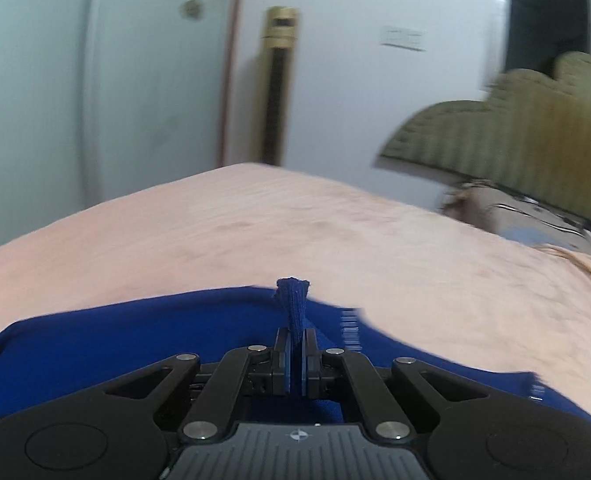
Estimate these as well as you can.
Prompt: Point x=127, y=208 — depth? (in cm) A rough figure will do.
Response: Depth: 47 centimetres.

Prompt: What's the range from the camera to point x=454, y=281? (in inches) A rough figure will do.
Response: Looks like 15 inches.

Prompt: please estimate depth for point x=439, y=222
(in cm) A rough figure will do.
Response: The camera is 58 centimetres from point x=439, y=222.

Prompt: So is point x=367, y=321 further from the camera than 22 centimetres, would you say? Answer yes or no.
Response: yes

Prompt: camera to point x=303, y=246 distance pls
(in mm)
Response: The depth is 422 millimetres.

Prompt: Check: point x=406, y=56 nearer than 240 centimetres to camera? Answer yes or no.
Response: yes

